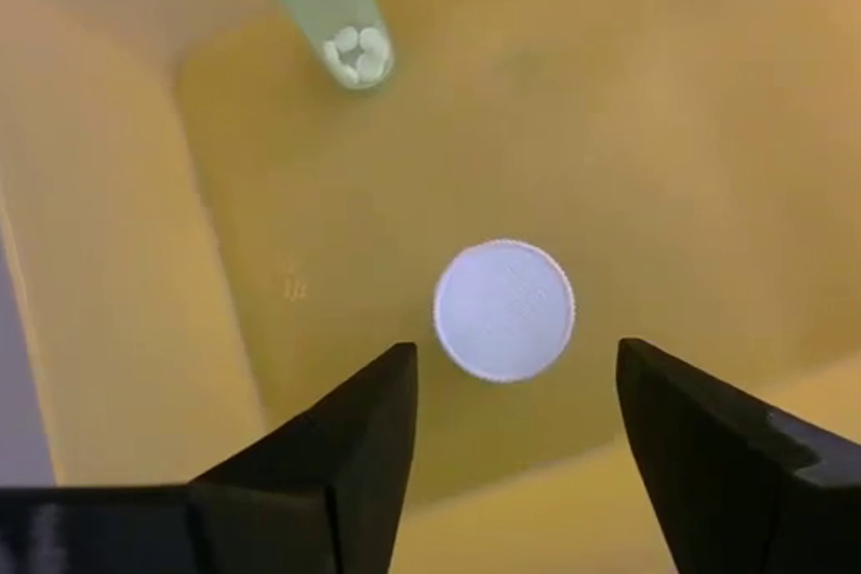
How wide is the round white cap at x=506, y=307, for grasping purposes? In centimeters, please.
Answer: 2.5 centimeters.
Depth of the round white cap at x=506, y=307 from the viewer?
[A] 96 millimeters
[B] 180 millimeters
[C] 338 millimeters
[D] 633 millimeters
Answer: [A] 96 millimeters
